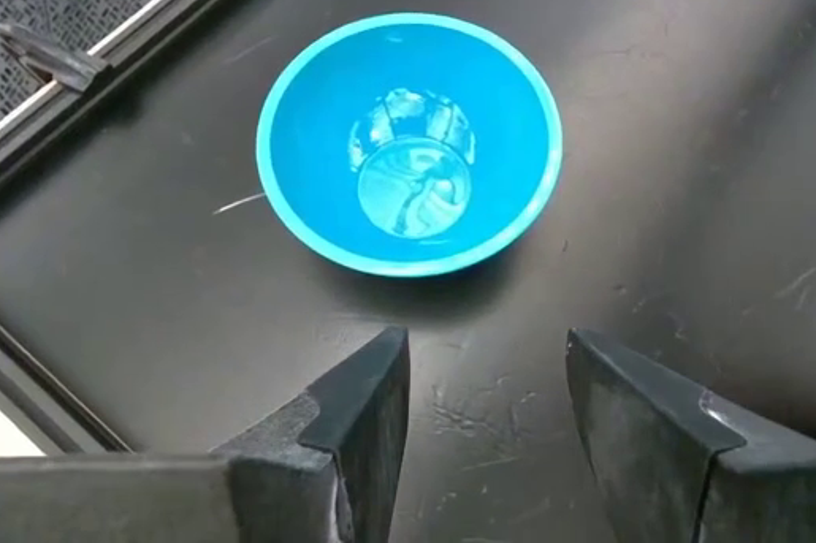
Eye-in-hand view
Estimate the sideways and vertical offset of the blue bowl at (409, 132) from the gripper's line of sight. 3.1 cm to the left; 2.1 cm up.
